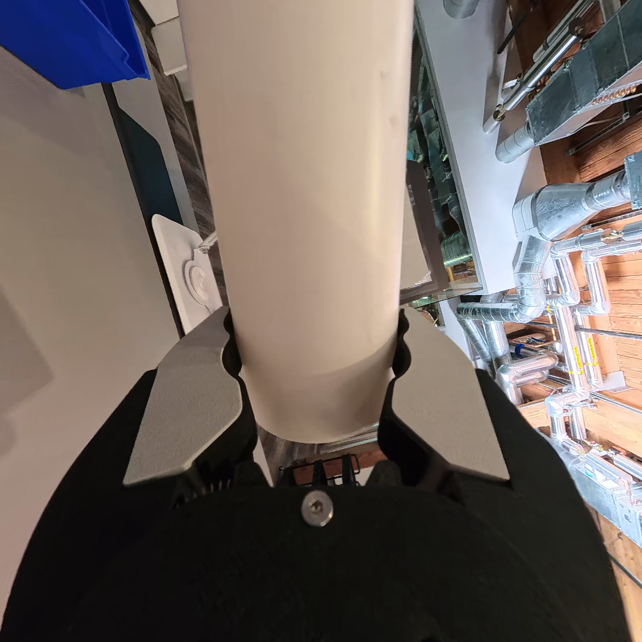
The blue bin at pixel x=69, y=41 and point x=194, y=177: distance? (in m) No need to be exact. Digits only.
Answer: 2.67
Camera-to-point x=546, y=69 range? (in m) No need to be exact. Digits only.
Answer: 1.82
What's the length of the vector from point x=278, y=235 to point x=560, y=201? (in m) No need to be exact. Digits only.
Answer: 2.88
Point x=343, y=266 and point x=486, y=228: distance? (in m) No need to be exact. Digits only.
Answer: 3.08
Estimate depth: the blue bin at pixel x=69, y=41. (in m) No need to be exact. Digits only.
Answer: 0.26
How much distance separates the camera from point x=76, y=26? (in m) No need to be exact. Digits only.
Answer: 0.25
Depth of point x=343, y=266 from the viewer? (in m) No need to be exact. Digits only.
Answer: 0.08
